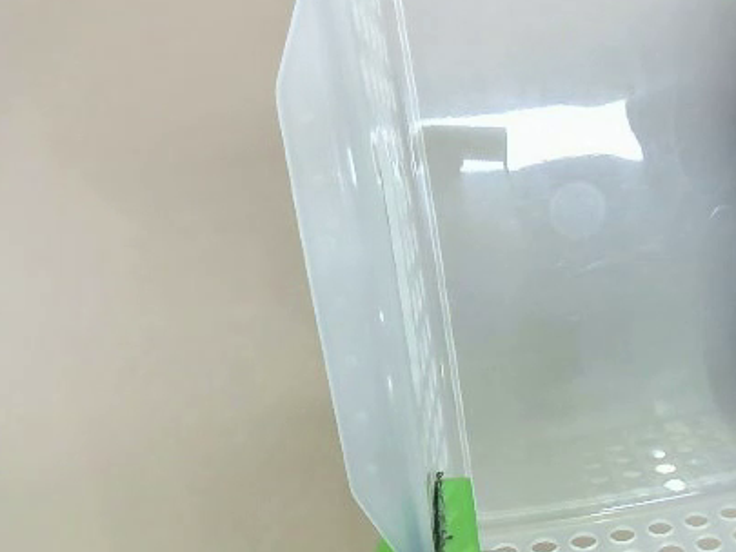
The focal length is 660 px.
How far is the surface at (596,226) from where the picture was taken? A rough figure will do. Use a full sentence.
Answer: The surface at (596,226) lies at roughly 0.20 m from the camera.
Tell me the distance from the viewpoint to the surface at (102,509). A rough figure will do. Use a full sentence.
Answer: The estimated depth of the surface at (102,509) from the camera is 0.27 m.
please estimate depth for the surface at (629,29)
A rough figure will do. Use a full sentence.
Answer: The estimated depth of the surface at (629,29) from the camera is 0.18 m.
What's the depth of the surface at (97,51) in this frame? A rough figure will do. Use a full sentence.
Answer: The surface at (97,51) appears at a camera distance of 0.23 m.
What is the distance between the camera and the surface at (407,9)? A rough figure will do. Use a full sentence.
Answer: Along the camera's viewing axis, the surface at (407,9) is 0.20 m out.
